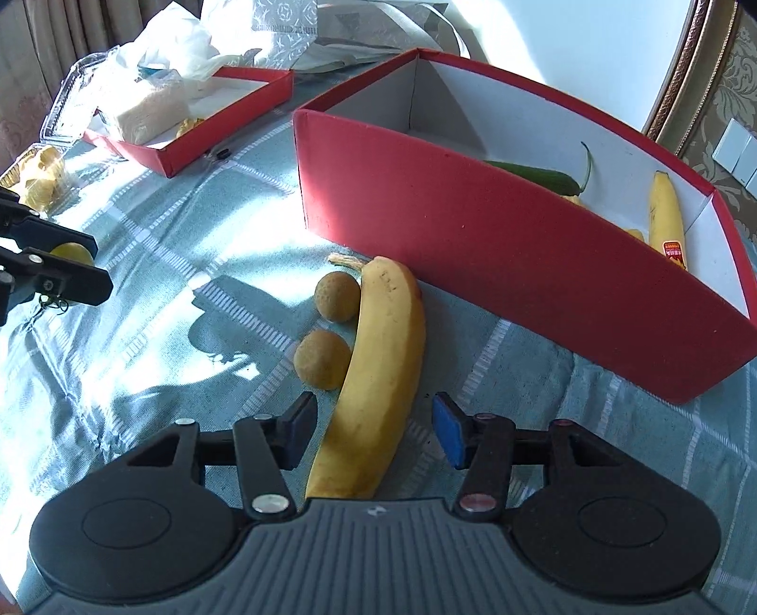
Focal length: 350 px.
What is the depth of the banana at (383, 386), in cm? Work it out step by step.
Physical size ≈ 3.3 cm
Endpoints: (346, 377), (415, 395)
Apparent size = √((415 − 346)² + (395 − 377)²) = 71 px
Depth = focal length × physical size / apparent size = 350 × 3.3 / 71 = 16.3 cm
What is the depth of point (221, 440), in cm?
8.1
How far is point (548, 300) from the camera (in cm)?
18.0
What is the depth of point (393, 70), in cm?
23.6
